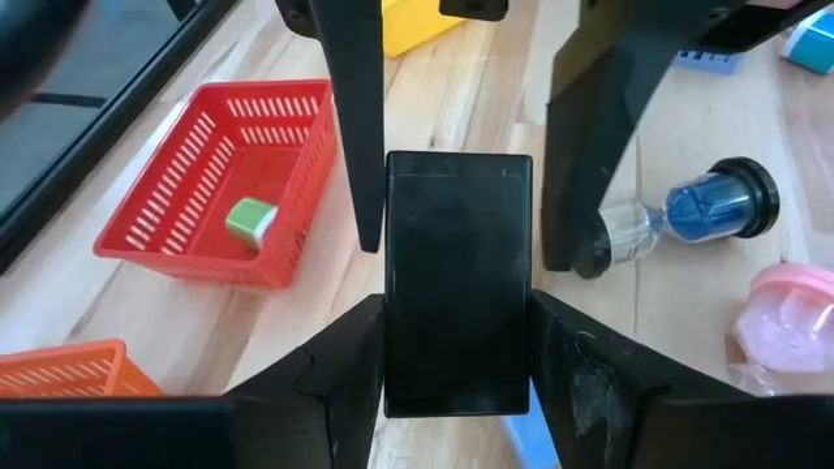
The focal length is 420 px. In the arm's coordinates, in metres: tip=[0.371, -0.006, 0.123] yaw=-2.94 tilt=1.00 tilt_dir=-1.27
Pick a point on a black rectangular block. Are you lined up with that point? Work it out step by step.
Black rectangular block: at (456, 259)
Spot straight below the gripper: (458, 312)
Offset right in the image ≈ 0.002 m
Offset up in the image ≈ 0.004 m
Image right, in the arm's axes = (cos(yaw), sin(yaw)) = (cos(-2.94), sin(-2.94)) = (-0.980, -0.200)
Image up, in the arm's axes = (-sin(yaw), cos(yaw)) = (0.200, -0.980)
Move = offset right * image right + offset up * image up = 0.002 * (-0.980, -0.200) + 0.004 * (0.200, -0.980) = (-0.001, -0.004) m
Goal = tip + move = (0.371, -0.006) + (-0.001, -0.004) = (0.370, -0.010) m
Distance to move = sqrt((-0.001)^2 + (-0.004)^2) = 0.004 m
Lined up (within 0.02 m)? 0.004 < 0.02, so yes
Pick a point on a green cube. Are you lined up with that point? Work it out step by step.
Green cube: at (250, 222)
Spot straight below the gripper: (458, 312)
Offset right in the image ≈ -0.136 m
Offset up in the image ≈ 0.121 m
Image right, in the arm's axes = (cos(yaw), sin(yaw)) = (cos(-2.94), sin(-2.94)) = (-0.980, -0.200)
Image up, in the arm's axes = (-sin(yaw), cos(yaw)) = (0.200, -0.980)
Move = offset right * image right + offset up * image up = -0.136 * (-0.980, -0.200) + 0.121 * (0.200, -0.980) = (0.157, -0.091) m
Goal = tip + move = (0.371, -0.006) + (0.157, -0.091) = (0.528, -0.097) m
Distance to move = sqrt(0.157^2 + (-0.091)^2) = 0.181 m
Lined up (within 0.02 m)? 0.181 >= 0.02, so no
